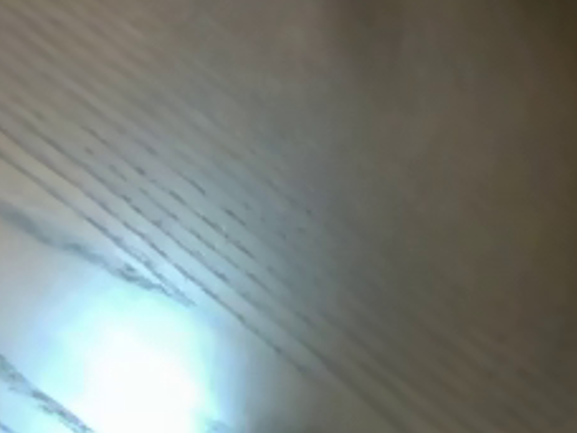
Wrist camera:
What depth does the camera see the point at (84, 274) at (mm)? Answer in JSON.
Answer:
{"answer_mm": 307}
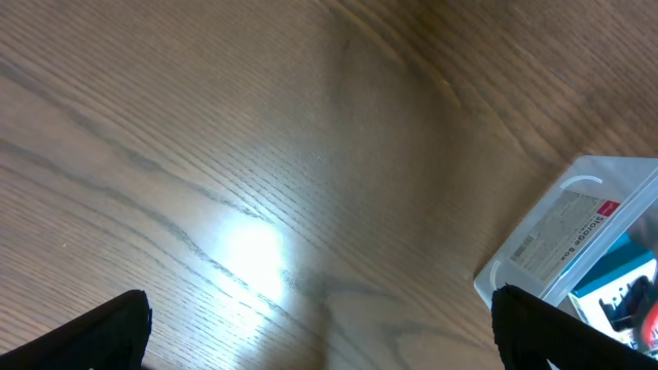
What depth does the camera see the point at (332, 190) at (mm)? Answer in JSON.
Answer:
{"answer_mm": 308}
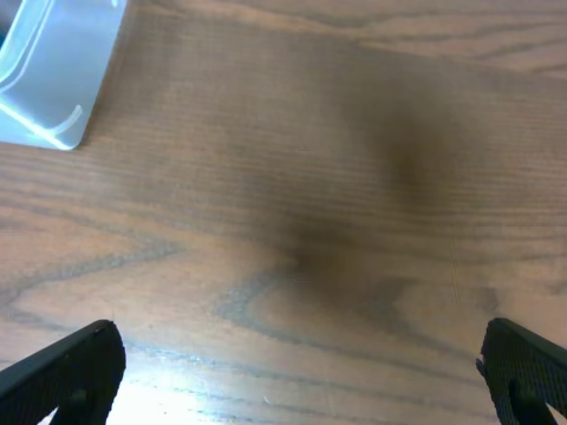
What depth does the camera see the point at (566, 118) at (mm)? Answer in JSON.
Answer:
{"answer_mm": 297}
